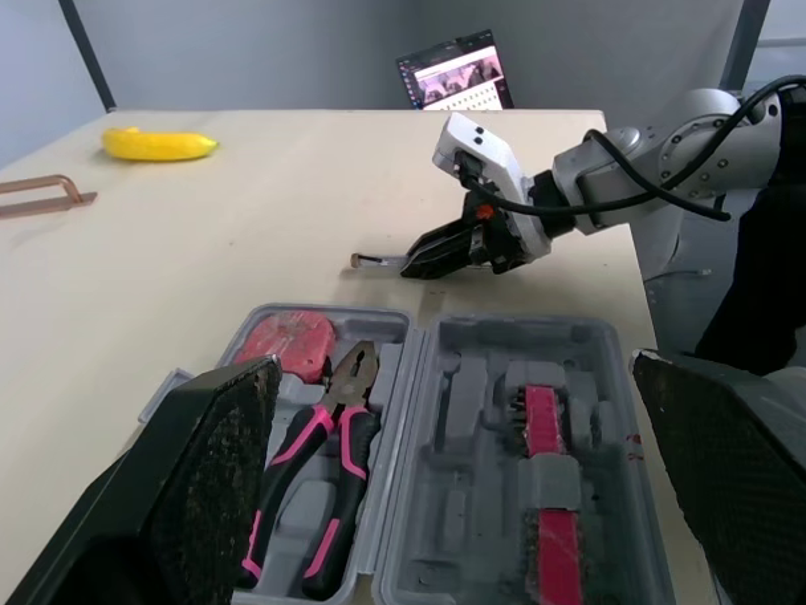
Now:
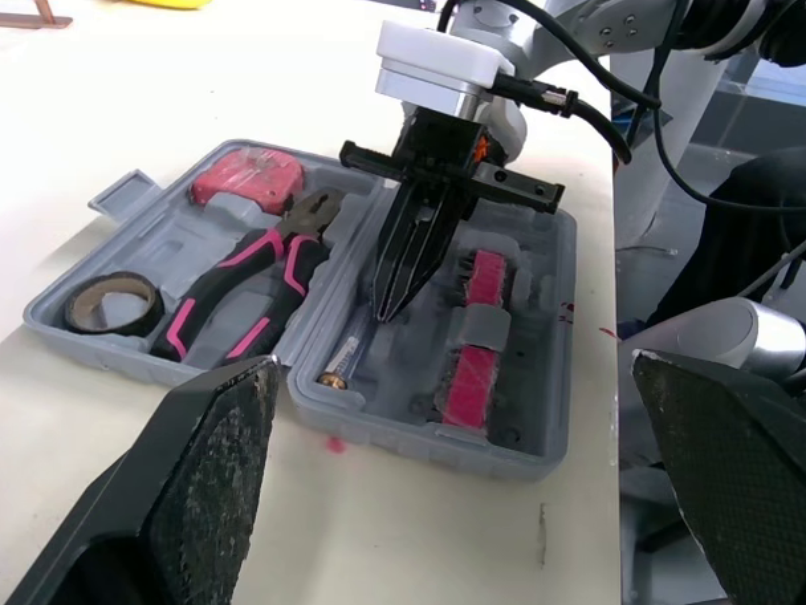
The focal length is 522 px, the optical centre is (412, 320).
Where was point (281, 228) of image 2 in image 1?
[327, 402]
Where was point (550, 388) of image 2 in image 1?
[640, 542]
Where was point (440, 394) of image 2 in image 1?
[530, 577]
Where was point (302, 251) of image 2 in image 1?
[354, 426]
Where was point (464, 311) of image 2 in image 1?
[530, 465]
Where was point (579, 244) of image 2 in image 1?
[626, 346]
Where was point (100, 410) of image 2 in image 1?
out of view
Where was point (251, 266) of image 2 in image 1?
[305, 452]
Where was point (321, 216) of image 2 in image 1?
[363, 379]
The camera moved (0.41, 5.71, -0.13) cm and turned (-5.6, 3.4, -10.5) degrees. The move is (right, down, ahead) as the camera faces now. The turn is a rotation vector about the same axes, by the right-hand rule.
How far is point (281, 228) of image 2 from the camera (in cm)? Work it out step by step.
Same point in image 1: (327, 402)
Lens distortion: small
Corrected for the turn = (327, 402) rotated by (5.6, -3.4, 10.5) degrees = (287, 332)
Parallax in y = 332 - 228 = 104 px
Pixels from centre = 332 - 320 = 12 px
Depth = (focal length × move down - pixels from centre × move ahead) / parallax = (522 × 5.71 - 12 × (-0.13)) / 104 = (2980.62 - (-1.56)) / 104 = 2982.18 / 104 = 28.7 cm
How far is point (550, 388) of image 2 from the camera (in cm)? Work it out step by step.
Same point in image 1: (640, 542)
Lens distortion: small
Corrected for the turn = (640, 542) rotated by (5.6, -3.4, 10.5) degrees = (560, 513)
Parallax in y = 513 - 388 = 125 px
Pixels from centre = 513 - 320 = 193 px
Depth = (focal length × move down - pixels from centre × move ahead) / parallax = (522 × 5.71 - 193 × (-0.13)) / 125 = (2980.62 - (-25.09)) / 125 = 3005.71 / 125 = 24.0 cm
